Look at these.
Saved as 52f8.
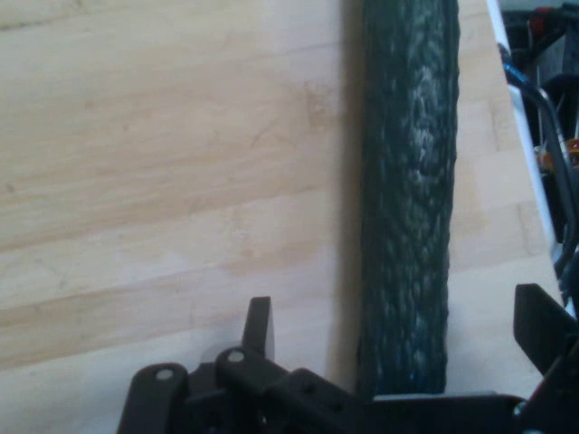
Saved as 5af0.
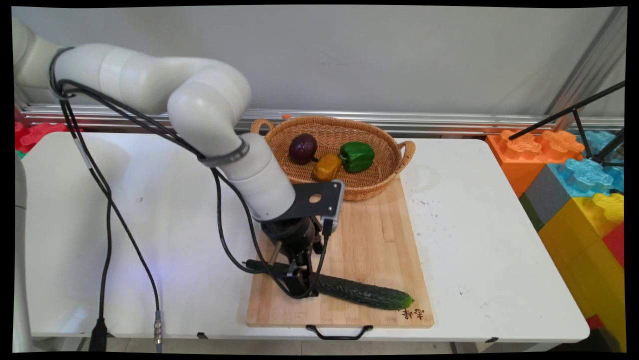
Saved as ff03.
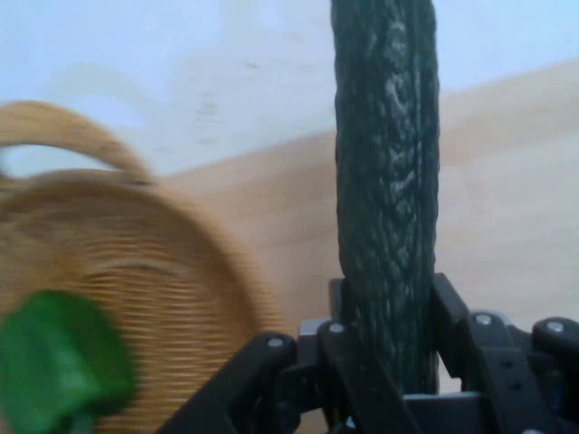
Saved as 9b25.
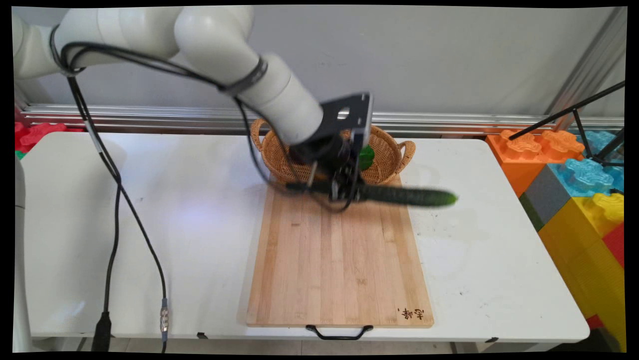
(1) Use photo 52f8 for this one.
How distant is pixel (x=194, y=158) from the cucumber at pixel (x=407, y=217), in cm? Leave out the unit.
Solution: 9.2
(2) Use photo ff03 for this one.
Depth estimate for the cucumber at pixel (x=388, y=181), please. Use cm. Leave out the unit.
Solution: 15.7
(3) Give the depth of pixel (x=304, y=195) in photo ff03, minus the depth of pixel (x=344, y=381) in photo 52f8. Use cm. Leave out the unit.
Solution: 13.8
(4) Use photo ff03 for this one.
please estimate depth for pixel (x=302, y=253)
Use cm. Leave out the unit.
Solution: 35.0
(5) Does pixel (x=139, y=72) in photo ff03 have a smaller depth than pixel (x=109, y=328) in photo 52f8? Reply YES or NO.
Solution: NO
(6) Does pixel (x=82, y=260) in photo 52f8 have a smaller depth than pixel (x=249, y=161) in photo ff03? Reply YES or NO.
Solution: YES
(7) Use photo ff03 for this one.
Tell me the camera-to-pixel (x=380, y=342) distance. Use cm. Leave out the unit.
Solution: 15.9
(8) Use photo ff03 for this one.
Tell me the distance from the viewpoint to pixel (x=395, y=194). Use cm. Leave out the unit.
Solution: 15.7
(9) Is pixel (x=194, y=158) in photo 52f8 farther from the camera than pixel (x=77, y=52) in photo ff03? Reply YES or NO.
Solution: NO
